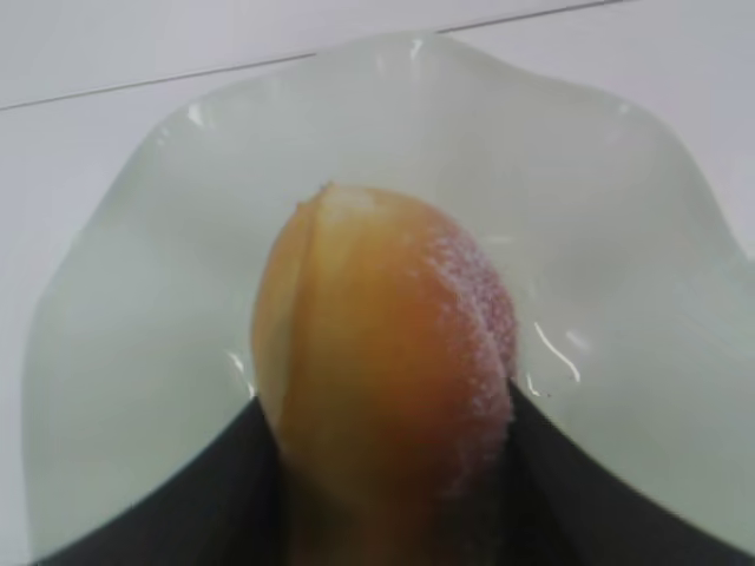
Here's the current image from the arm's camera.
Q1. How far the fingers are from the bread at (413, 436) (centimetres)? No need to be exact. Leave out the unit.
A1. 4

